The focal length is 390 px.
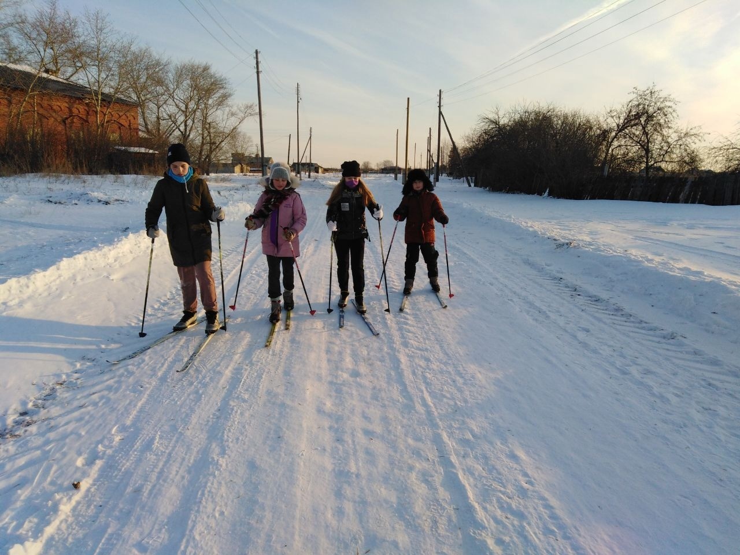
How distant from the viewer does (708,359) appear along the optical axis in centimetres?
400

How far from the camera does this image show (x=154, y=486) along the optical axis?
2.44 m

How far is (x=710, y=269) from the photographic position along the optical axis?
638 cm

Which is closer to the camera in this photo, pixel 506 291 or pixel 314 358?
pixel 314 358

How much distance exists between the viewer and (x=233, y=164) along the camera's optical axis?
7781cm

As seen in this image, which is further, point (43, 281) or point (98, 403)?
point (43, 281)

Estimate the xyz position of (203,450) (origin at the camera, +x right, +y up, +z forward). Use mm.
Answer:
(-1192, -1237, 2766)

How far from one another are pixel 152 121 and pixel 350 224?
50.0 metres

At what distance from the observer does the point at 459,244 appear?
10312 millimetres

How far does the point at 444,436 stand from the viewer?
116 inches

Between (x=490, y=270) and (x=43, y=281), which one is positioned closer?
(x=43, y=281)

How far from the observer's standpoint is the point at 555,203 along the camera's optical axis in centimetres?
2041

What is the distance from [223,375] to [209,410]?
59 centimetres

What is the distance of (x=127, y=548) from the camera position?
2.05m

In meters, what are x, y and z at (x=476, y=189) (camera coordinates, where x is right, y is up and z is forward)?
(9.57, 7.91, 34.59)

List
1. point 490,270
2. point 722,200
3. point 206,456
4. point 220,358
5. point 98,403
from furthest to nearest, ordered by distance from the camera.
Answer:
point 722,200 → point 490,270 → point 220,358 → point 98,403 → point 206,456

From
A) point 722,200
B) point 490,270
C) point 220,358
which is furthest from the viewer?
point 722,200

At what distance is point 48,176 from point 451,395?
20227mm

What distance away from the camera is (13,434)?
2.86 metres

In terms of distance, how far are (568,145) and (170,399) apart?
26.3 metres

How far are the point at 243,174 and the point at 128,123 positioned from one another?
72.6 feet

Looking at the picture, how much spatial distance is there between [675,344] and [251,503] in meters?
4.66

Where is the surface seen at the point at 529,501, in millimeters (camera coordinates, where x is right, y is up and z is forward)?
(989, -1386, 2387)
